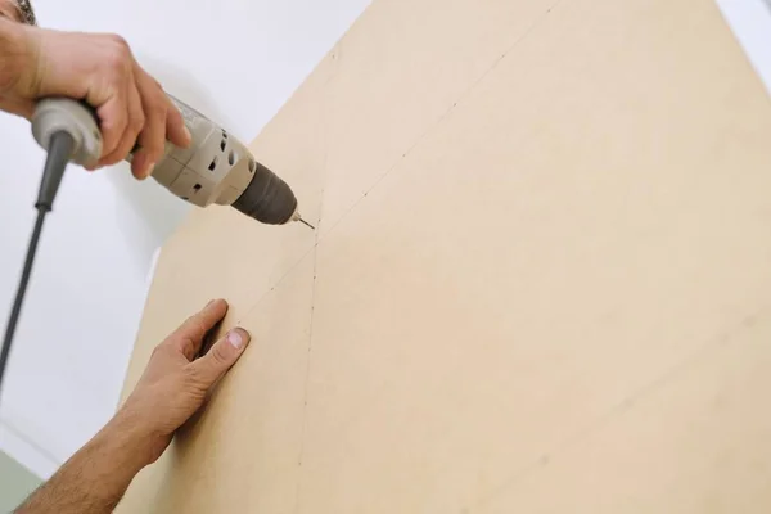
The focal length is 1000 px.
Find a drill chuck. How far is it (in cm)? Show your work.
Location: (267, 198)
Edges: (249, 183), (293, 220)
Span in pixels = sqrt((293 - 249)^2 + (220 - 183)^2) = 57 px
Actual span ≈ 5.5 cm
Distance from the camera = focal length * actual span / span in pixels = 1000 * 5.5 / 57 = 96.5 cm
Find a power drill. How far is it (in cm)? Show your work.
Location: (179, 165)
Edges: (35, 111), (310, 226)
Span in pixels = sqrt((310 - 35)^2 + (226 - 111)^2) = 298 px
Actual span ≈ 27.4 cm
Distance from the camera = focal length * actual span / span in pixels = 1000 * 27.4 / 298 = 91.9 cm
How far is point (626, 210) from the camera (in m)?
0.690
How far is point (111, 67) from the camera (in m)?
0.798
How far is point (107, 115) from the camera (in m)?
0.794
